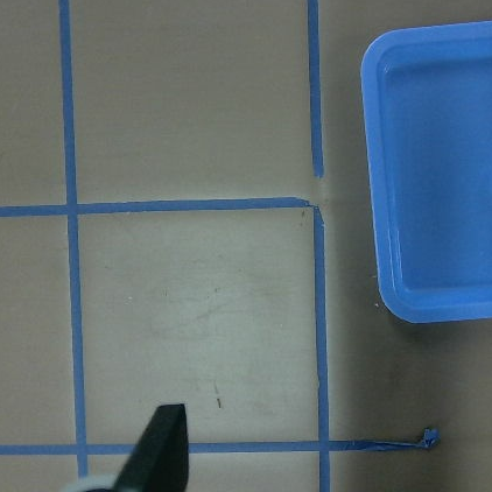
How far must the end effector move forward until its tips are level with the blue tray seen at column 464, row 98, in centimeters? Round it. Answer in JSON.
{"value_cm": 37}
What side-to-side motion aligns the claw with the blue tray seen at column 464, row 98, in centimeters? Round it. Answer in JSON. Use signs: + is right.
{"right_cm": 13}
